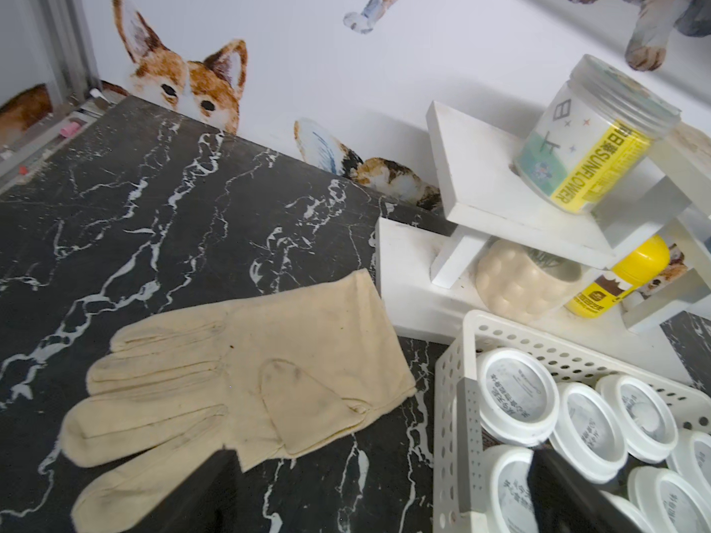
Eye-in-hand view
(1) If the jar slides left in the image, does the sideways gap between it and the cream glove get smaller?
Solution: yes
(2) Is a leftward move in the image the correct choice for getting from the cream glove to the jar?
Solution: no
